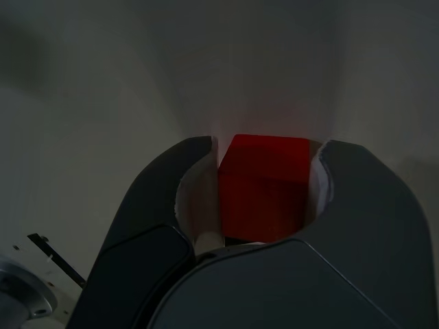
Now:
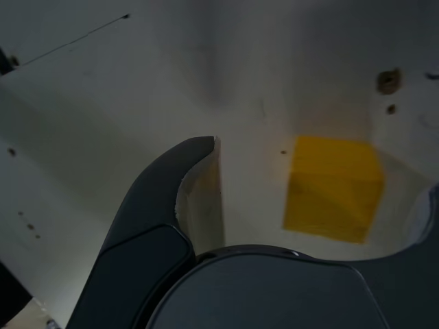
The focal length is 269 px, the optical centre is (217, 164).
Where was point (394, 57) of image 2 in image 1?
out of view
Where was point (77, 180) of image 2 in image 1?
out of view
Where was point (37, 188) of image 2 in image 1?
out of view
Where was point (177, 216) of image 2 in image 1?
on the gripper
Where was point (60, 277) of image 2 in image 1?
out of view
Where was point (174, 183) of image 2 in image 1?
on the gripper
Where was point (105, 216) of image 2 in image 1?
out of view
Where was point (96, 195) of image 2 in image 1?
out of view
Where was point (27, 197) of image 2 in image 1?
out of view
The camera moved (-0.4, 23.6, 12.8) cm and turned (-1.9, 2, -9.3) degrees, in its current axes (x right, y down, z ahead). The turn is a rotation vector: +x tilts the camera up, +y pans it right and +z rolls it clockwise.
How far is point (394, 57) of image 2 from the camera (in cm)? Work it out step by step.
Same point in image 1: out of view, so can't triangulate
Depth by eye ≈ 12.2 cm
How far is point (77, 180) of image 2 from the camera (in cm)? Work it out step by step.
Same point in image 1: out of view, so can't triangulate
Depth by eye ≈ 25.1 cm
